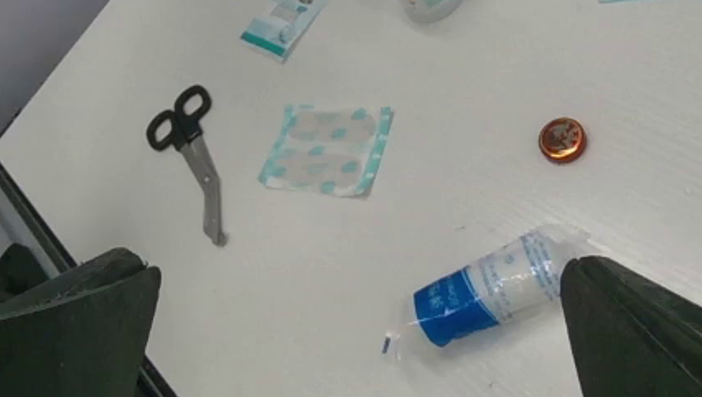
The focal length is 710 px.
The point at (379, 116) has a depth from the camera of 18.5 in.
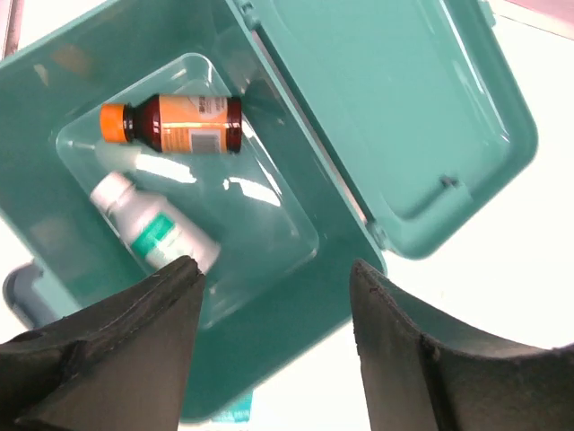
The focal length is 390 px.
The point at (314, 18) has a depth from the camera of 9.7 in.
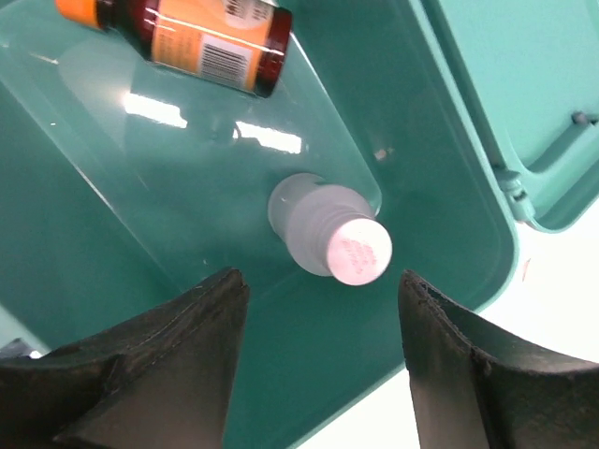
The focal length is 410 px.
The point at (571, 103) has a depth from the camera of 7.6 in.
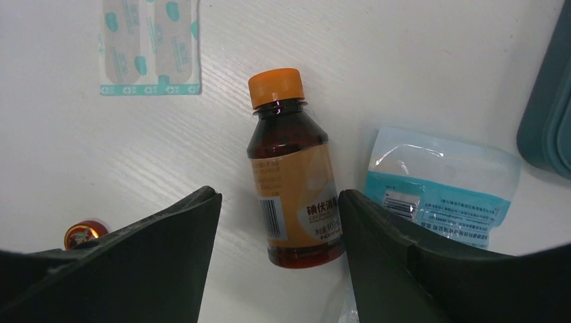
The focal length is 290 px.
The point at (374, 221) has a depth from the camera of 3.9 in.
